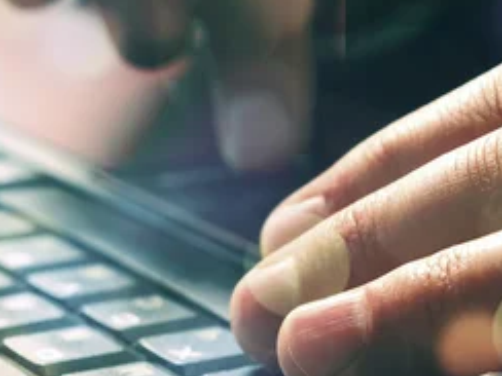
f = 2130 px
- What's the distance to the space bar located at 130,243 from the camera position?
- 16.4 inches
